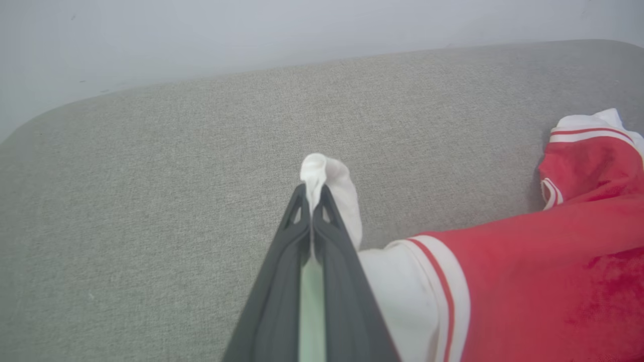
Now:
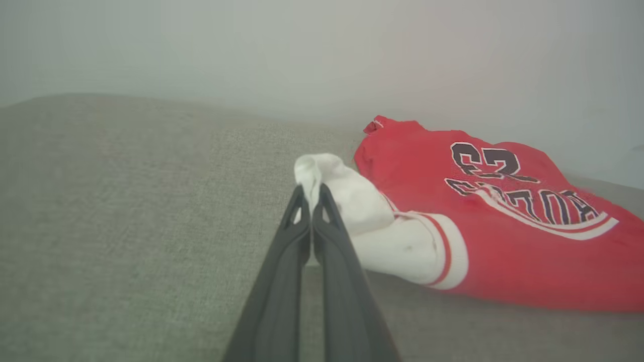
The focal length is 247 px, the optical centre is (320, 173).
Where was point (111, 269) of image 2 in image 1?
[130, 219]
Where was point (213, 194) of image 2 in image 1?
[181, 152]
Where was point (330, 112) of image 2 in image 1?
[271, 50]
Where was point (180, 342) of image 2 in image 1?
[189, 242]
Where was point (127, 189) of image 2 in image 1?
[118, 169]
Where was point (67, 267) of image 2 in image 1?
[101, 227]
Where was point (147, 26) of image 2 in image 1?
[71, 28]
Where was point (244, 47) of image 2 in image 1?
[165, 15]
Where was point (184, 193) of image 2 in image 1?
[160, 158]
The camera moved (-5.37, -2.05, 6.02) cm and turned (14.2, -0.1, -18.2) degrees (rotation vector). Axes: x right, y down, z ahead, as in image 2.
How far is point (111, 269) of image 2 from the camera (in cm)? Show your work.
Same point in image 1: (130, 219)
Lens distortion: too large to triangulate
Depth by eye ~ 14.2 cm
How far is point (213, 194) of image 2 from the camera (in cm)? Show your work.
Same point in image 1: (181, 152)
Lens distortion: small
With the camera's turn undone = (181, 152) rotated by (-14.2, 0.1, 18.2) degrees = (187, 170)
Parallax in x = 187 - 213 = -26 px
Pixels from centre = 187 - 320 = -133 px
Depth = (focal length * move right - pixels from centre * move ahead) / parallax = (247 * (-5.37) - (-133) * 6.02) / (-26) = (-1326.39 - (-800.66)) / (-26) = -525.73 / (-26) = 20.2 cm
